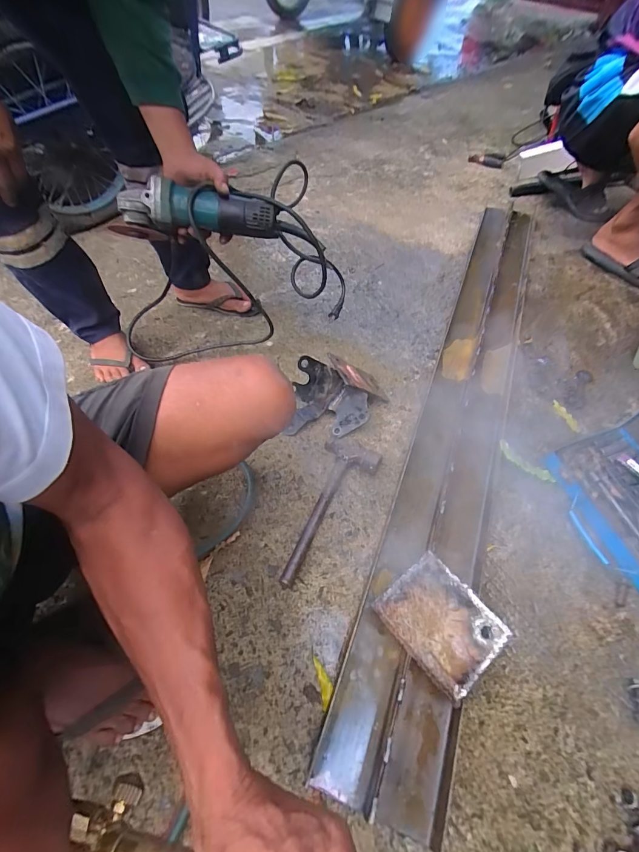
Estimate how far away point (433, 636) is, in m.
0.496
